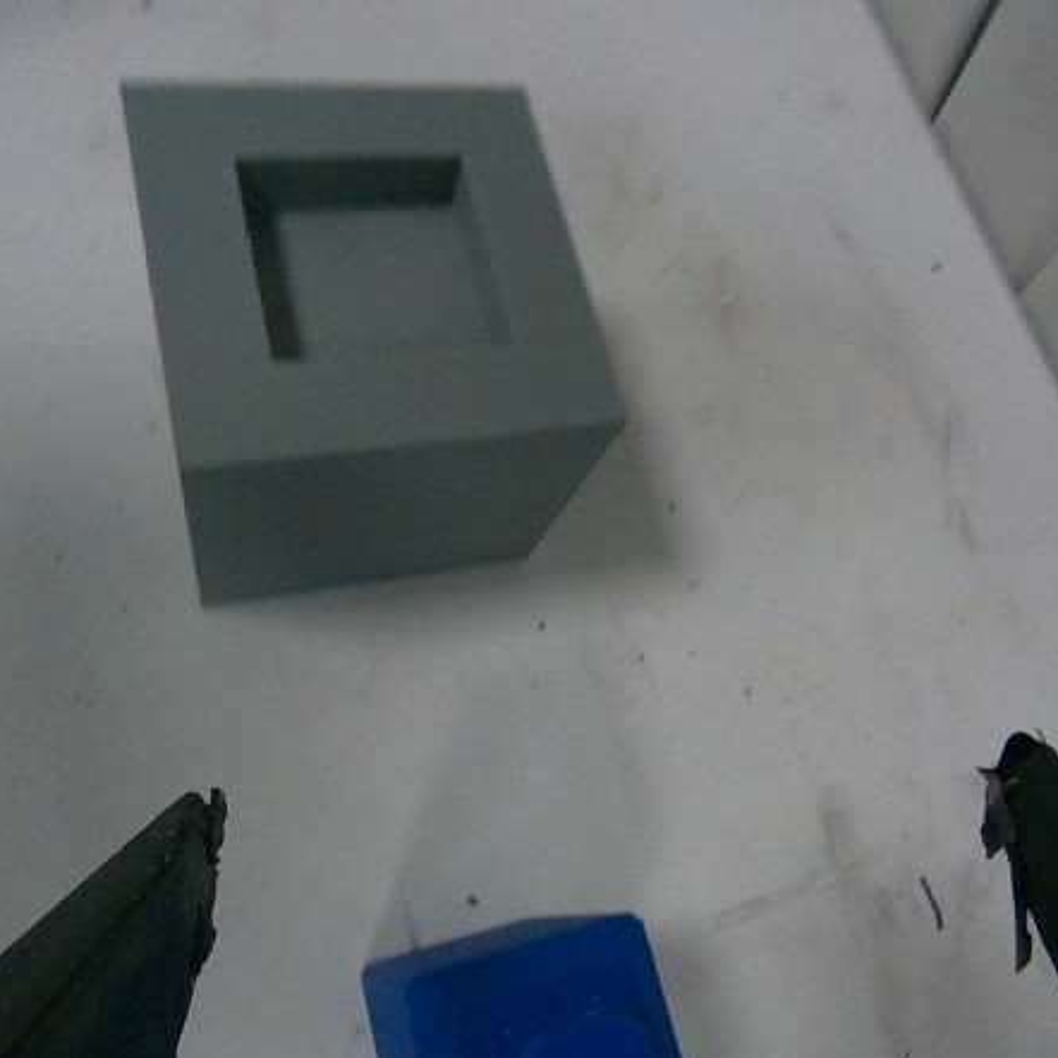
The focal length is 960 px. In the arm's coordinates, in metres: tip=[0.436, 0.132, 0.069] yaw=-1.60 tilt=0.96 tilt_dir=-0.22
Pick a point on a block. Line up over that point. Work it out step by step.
Block: at (537, 1042)
Spot straight below the gripper: (357, 906)
Error right in the image ≈ 0.018 m
Error up in the image ≈ -0.026 m
Image right, in the arm's axes = (cos(yaw), sin(yaw)) = (cos(-1.60), sin(-1.60)) = (-0.029, -1.000)
Image up, in the arm's axes = (-sin(yaw), cos(yaw)) = (1.000, -0.029)
Move = error right × image right + error up × image up = 0.018 × (-0.029, -1.000) + (-0.026) × (1.000, -0.029) = (-0.027, -0.017) m
Target = tip + move = (0.436, 0.132) + (-0.027, -0.017) = (0.409, 0.115) m
Distance to move = √((-0.027)² + (-0.017)²) = 0.032 m
Lined up to begin with (within 0.02 m)? 0.032 ≥ 0.02, so no
